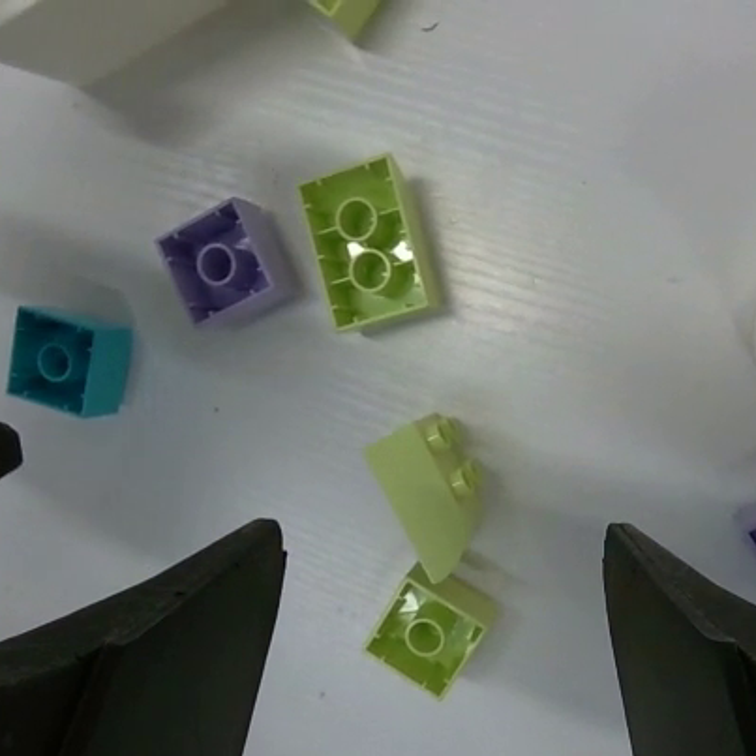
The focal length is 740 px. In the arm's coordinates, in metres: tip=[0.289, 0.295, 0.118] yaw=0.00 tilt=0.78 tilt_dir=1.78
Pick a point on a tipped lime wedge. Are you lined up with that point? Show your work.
Tipped lime wedge: at (430, 492)
Spot straight below the gripper: (514, 467)
Gap right in the image ≈ -0.021 m
Gap up in the image ≈ -0.004 m
Image right, in the arm's axes = (cos(yaw), sin(yaw)) = (cos(0.00), sin(0.00)) = (1.000, 0.000)
Image up, in the arm's axes = (-sin(yaw), cos(yaw)) = (0.000, 1.000)
Move = gap right · image right + gap up · image up = -0.021 · (1.000, 0.000) + (-0.004) · (0.000, 1.000) = (-0.021, -0.004) m
New position = tip + move = (0.289, 0.295) + (-0.021, -0.004) = (0.268, 0.291) m
Distance to move = √((-0.021)² + (-0.004)²) = 0.021 m
Lined up (within 0.02 m)? 0.021 ≥ 0.02, so no
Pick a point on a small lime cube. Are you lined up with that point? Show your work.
Small lime cube: at (434, 636)
Spot straight below the gripper: (514, 467)
Gap right in the image ≈ -0.024 m
Gap up in the image ≈ -0.056 m
Image right, in the arm's axes = (cos(yaw), sin(yaw)) = (cos(0.00), sin(0.00)) = (1.000, 0.000)
Image up, in the arm's axes = (-sin(yaw), cos(yaw)) = (0.000, 1.000)
Move = gap right · image right + gap up · image up = -0.024 · (1.000, 0.000) + (-0.056) · (0.000, 1.000) = (-0.024, -0.056) m
New position = tip + move = (0.289, 0.295) + (-0.024, -0.056) = (0.265, 0.239) m
Distance to move = √((-0.024)² + (-0.056)²) = 0.061 m
Lined up (within 0.02 m)? 0.061 ≥ 0.02, so no
